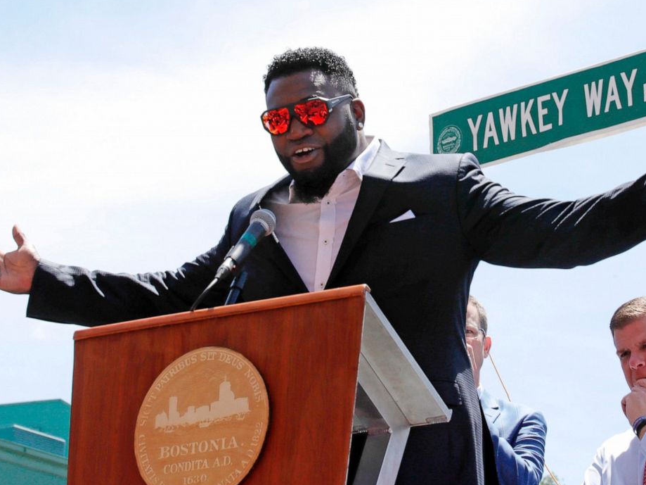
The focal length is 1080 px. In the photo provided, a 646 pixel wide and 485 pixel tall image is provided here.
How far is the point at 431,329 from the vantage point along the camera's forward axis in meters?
3.00

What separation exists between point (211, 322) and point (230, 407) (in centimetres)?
22

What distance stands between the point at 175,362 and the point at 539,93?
3507 mm

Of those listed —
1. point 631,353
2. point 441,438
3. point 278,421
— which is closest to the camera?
point 278,421

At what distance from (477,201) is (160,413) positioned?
3.87ft

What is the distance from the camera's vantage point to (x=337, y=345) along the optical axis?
7.71ft

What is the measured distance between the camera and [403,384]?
258 centimetres

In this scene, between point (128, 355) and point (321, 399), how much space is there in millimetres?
562

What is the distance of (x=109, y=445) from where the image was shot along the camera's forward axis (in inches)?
102

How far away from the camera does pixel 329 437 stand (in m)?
2.29

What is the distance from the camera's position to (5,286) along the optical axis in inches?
134

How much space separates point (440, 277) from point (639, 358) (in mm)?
1706

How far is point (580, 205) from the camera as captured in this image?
2.88 meters

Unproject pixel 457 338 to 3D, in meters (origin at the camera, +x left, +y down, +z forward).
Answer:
(-0.38, 0.27, 3.03)

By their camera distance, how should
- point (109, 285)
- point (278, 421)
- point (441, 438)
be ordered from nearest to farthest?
point (278, 421), point (441, 438), point (109, 285)

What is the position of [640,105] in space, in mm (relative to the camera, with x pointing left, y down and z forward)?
(-1541, -665, 5252)

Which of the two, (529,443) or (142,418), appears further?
(529,443)

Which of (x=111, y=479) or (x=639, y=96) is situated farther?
(x=639, y=96)

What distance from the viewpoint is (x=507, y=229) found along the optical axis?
3.04 m

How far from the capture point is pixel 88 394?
8.75 ft

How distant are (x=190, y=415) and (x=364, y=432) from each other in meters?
0.50

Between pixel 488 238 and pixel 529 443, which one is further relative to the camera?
pixel 529 443

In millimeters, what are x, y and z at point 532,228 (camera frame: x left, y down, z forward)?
(-575, -39, 2974)
